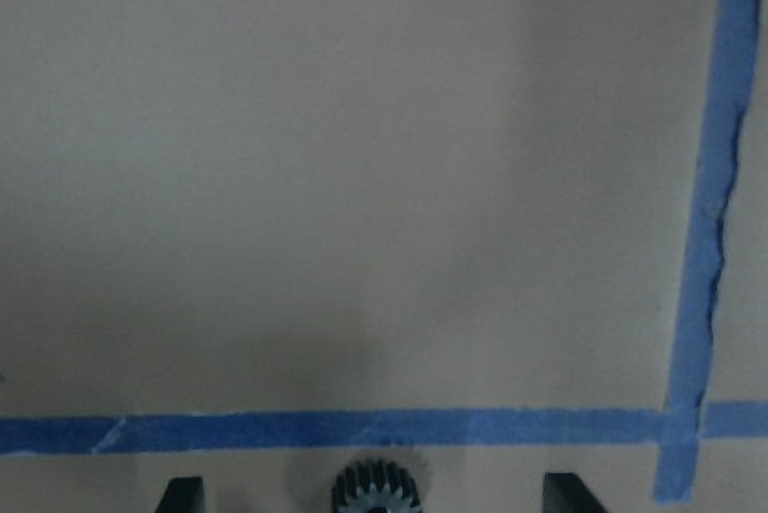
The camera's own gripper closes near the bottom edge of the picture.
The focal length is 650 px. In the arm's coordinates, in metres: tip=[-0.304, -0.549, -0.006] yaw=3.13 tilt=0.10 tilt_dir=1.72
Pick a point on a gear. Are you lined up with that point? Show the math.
Gear: pixel (377, 510)
Where the gripper would land: (370, 497)
Gap right in the image ≈ 0.001 m
Gap up in the image ≈ -0.002 m
Image right, in the arm's axes = (cos(yaw), sin(yaw)) = (cos(3.13), sin(3.13)) = (-1.000, 0.012)
Image up, in the arm's axes = (-sin(yaw), cos(yaw)) = (-0.012, -1.000)
Move = gap right · image right + gap up · image up = 0.001 · (-1.000, 0.012) + (-0.002) · (-0.012, -1.000) = (-0.001, 0.002) m
Goal = tip + move = (-0.304, -0.549) + (-0.001, 0.002) = (-0.305, -0.547) m
Distance to move = √((-0.001)² + 0.002²) = 0.002 m
Lined up (within 0.02 m)? 0.002 < 0.02, so yes
